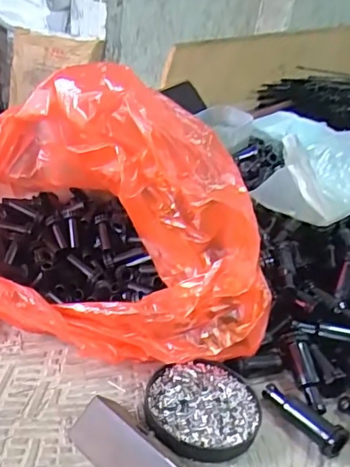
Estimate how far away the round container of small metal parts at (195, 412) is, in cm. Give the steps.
Edge pixels: (143, 411), (261, 412)
True span ≈ 8.7 cm
Apparent span = √((261 - 143)² + (412 - 411)²) = 118 px
Focal length ≈ 530 px
Depth = focal length · true span / apparent span = 530 · 8.7 / 118 = 39.1 cm
